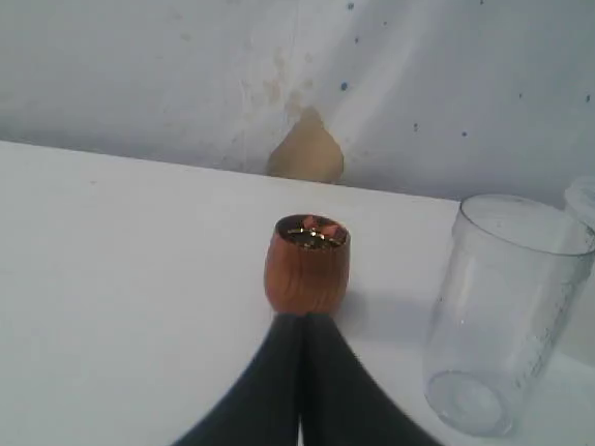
1. What is the direct line distance between the measuring cup near [502, 310] and the wooden cup near [306, 265]? (Unit: mm) Leave out the unit.
152
2. distance camera the measuring cup near [502, 310]
(Unit: mm) Leave out the unit.
309
3. The wooden cup near [306, 265] — depth? (Unit: mm) Leave out the unit.
407
4. does the surface at [288, 137] sit closer to the lens than the surface at [39, 286] does
(yes/no)
No
5. When you look at this picture and think about how far things are from the camera, which would you say is nearer, the surface at [470, 334] or the surface at [336, 232]?
surface at [470, 334]
6. Tell me if the surface at [236, 196] is farther away than the surface at [429, 428]. (yes/no)
Yes
7. distance camera the surface at [309, 16]
(Unit: mm) Leave out the unit.
673
